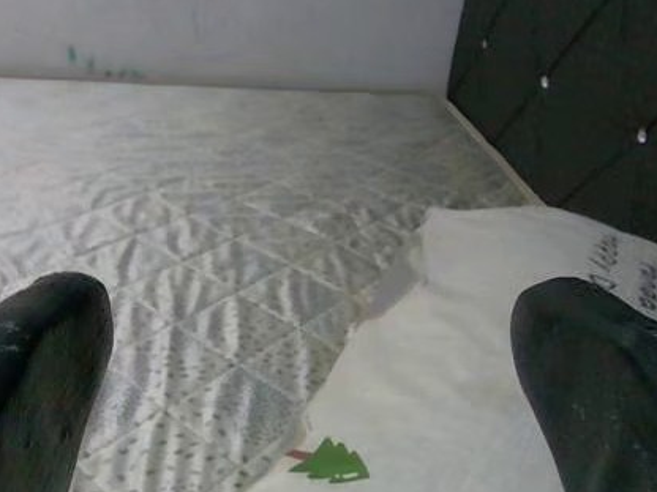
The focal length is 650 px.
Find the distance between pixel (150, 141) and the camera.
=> 1.107 meters.
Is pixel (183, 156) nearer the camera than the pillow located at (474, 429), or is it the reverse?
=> The pillow located at (474, 429).
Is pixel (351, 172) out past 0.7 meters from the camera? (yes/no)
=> Yes.
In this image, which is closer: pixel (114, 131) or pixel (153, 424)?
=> Pixel (153, 424).
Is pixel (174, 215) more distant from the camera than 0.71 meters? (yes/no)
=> Yes.
